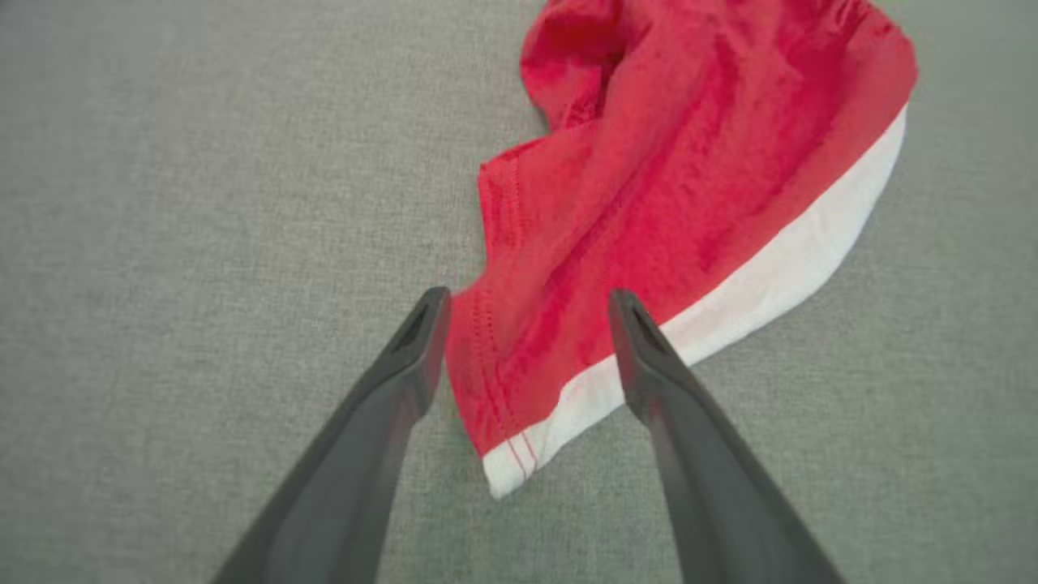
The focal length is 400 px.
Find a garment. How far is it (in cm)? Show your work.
Location: (690, 195)
Endpoints: (481, 208), (826, 278)
Size in the image = sqrt((826 - 481)**2 + (278 - 208)**2) = 352 px
Actual size ~ 15.7 cm
Distance from the camera = focal length * actual size / size in the image = 400 * 15.7 / 352 = 17.8 cm
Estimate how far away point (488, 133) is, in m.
0.198
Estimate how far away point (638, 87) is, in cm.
17.4
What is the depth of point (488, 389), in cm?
14.5
